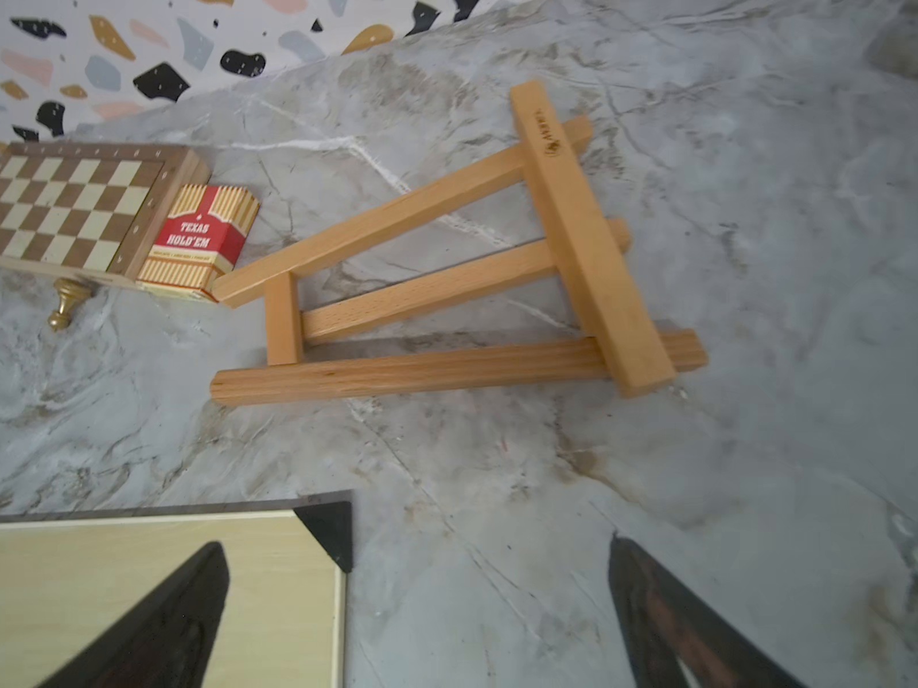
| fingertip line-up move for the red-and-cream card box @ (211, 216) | 0.169m to the left, then 0.034m up |
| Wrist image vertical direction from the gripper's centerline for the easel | Up |
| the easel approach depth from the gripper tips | 0.139m |
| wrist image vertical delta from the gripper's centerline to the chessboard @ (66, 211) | 0.033m up |
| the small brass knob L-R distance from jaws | 0.289m to the left |
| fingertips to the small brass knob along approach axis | 0.237m |
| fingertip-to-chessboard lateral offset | 0.310m to the left |
